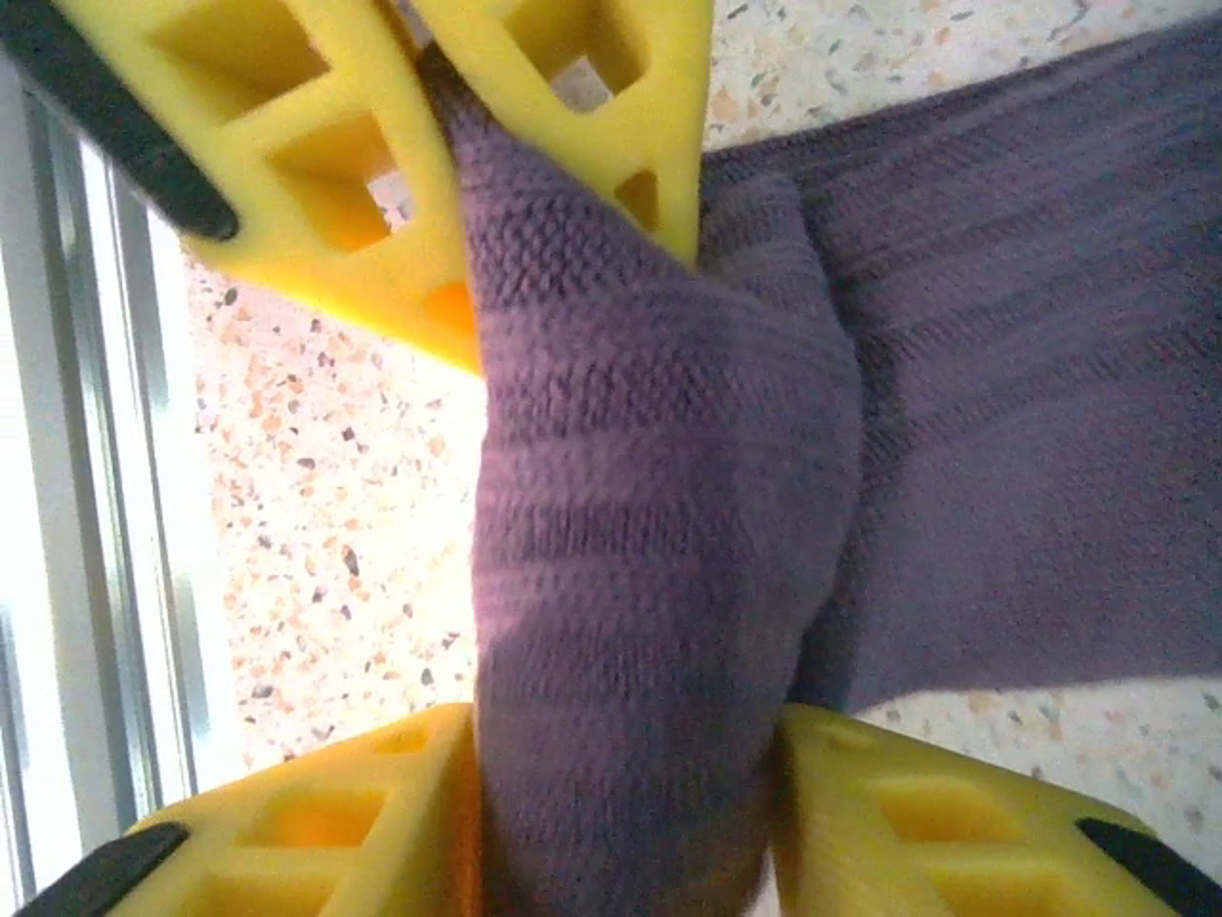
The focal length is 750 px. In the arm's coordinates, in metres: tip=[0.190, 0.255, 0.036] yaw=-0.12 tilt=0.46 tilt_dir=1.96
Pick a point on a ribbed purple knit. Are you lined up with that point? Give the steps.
Ribbed purple knit: at (1007, 243)
Spot straight below the gripper: (624, 744)
Gap right in the picture: about 0.049 m
Gap up in the picture: about 0.064 m
Picture right, in the arm's axes = (cos(yaw), sin(yaw)) = (cos(-0.12), sin(-0.12)) = (0.993, -0.120)
Picture up, in the arm's axes = (-sin(yaw), cos(yaw)) = (0.120, 0.993)
Move = gap right * picture right + gap up * picture up = 0.049 * (0.993, -0.120) + 0.064 * (0.120, 0.993) = (0.056, 0.058) m
New position = tip + move = (0.190, 0.255) + (0.056, 0.058) = (0.246, 0.313) m
Length of the move = sqrt(0.056^2 + 0.058^2) = 0.081 m
Lined up (within 0.02 m)? 0.081 >= 0.02, so no
